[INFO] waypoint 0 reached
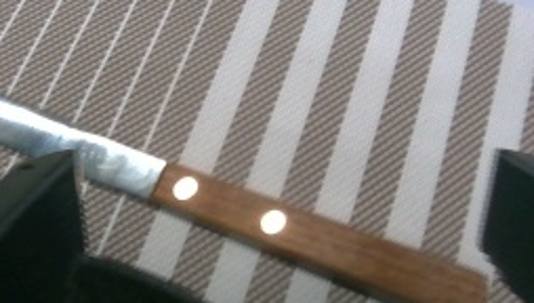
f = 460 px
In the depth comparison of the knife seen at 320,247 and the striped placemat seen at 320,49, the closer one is the knife.
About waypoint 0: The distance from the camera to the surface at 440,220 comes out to 14.3 cm.
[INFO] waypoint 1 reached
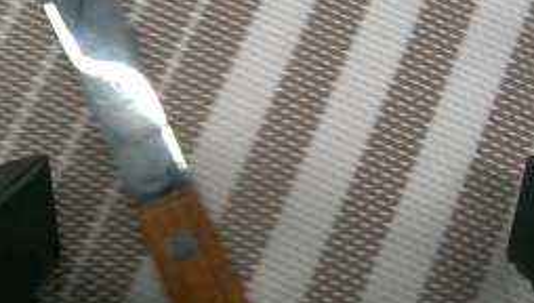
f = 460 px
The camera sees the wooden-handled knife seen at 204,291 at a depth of 9.1 cm.
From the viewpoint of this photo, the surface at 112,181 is 9.7 cm away.
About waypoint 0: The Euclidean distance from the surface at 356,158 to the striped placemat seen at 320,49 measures 4.0 cm.
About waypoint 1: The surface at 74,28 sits 10.0 cm from the camera.
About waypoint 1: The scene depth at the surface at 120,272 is 9.5 cm.
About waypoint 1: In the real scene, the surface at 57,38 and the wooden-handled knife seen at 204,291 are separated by 6.4 cm, point to point.
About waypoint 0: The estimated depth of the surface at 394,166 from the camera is 14.7 cm.
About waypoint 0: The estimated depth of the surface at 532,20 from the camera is 16.5 cm.
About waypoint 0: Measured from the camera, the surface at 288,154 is 14.7 cm away.
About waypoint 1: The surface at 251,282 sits 9.6 cm from the camera.
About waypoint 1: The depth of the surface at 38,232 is 7.5 cm.
